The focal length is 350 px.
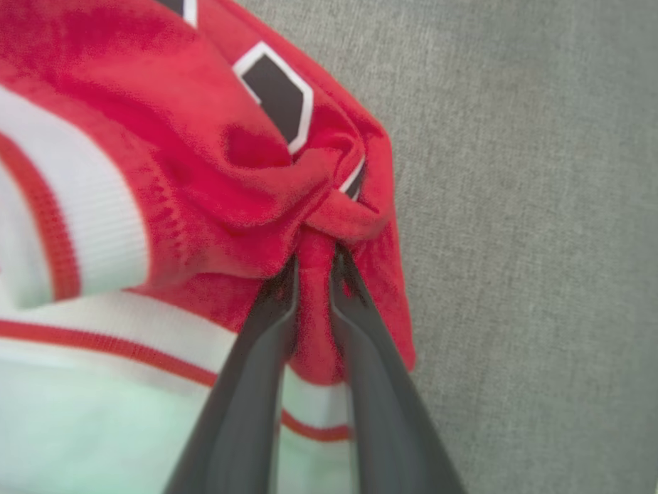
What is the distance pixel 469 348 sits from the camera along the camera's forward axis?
0.399 feet

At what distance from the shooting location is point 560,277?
0.432 ft

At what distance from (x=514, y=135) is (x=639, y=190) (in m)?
0.059

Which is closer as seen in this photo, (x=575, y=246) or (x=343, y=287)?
(x=343, y=287)

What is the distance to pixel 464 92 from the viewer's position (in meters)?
0.131

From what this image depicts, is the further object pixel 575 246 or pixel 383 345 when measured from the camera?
pixel 575 246

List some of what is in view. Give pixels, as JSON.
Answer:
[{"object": "garment", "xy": [187, 151]}]

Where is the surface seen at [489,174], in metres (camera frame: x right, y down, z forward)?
(0.058, -0.026, 0.130)

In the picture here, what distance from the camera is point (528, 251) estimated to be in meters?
0.130

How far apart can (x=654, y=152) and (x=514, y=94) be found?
2.70 inches

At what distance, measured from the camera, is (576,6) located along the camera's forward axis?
0.479 ft

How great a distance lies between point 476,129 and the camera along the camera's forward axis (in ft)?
0.429

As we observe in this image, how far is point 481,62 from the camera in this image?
0.440ft

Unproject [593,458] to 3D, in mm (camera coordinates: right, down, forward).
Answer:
(94, 75, 129)

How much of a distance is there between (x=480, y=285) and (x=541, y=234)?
32mm

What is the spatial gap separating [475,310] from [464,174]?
0.048 m

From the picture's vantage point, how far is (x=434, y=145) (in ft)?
0.416
